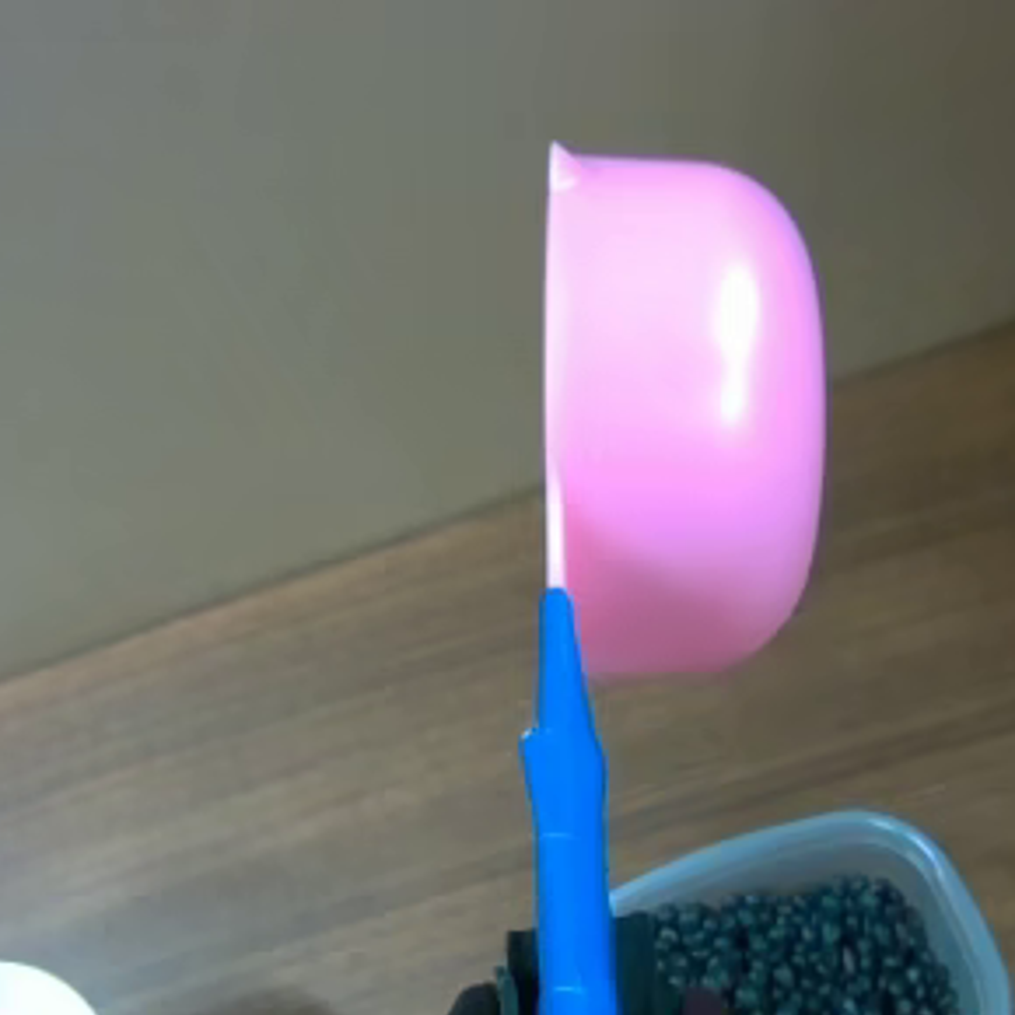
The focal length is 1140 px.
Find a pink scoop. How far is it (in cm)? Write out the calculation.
Location: (684, 295)
Opposite edges: (686, 162), (686, 670)
Apparent size = 670 - 162 = 508 px
Actual size ≈ 6.6 cm
Depth = focal length · actual size / apparent size = 1140 · 6.6 / 508 = 14.8 cm
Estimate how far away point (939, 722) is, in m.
0.55
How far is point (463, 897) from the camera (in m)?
0.55
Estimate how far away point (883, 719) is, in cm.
55.7
